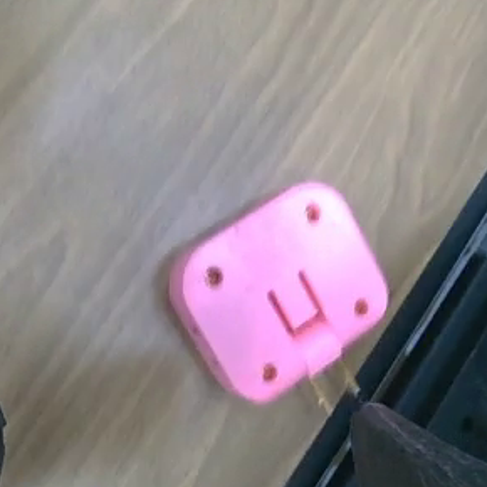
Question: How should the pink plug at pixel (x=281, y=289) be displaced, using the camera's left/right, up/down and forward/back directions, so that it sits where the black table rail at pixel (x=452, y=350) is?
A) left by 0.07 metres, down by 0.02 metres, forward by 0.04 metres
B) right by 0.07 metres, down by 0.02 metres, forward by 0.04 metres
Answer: B

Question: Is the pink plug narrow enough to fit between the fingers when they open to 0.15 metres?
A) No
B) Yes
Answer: B

